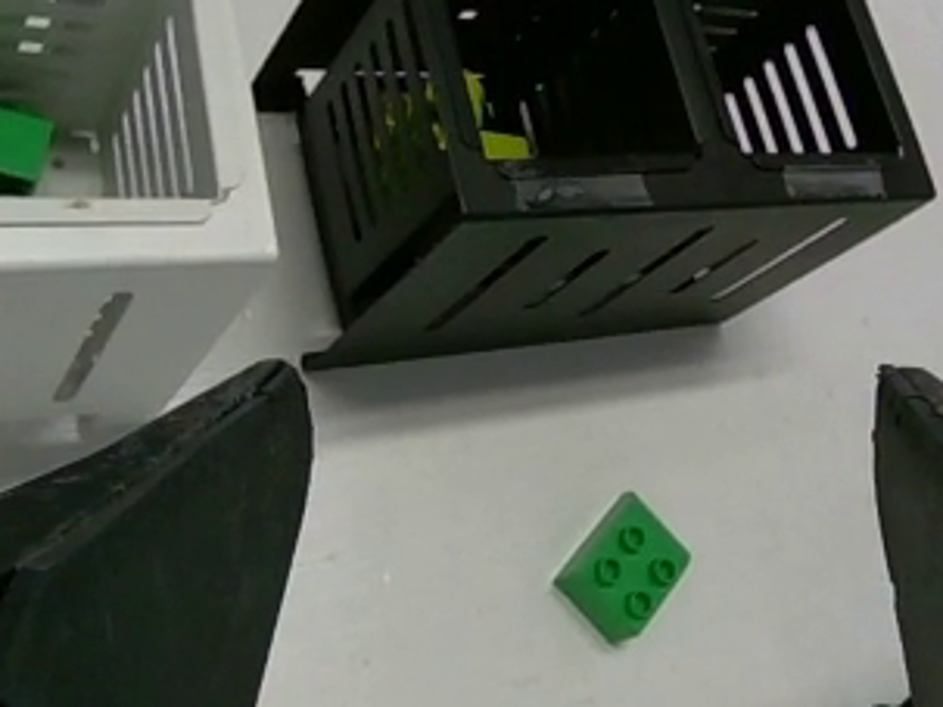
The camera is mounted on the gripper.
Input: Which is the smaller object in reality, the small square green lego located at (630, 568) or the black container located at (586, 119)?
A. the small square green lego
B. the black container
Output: A.
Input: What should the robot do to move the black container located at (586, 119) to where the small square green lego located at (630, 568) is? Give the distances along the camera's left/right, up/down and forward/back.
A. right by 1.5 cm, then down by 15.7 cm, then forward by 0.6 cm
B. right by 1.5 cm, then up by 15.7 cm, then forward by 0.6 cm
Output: A.
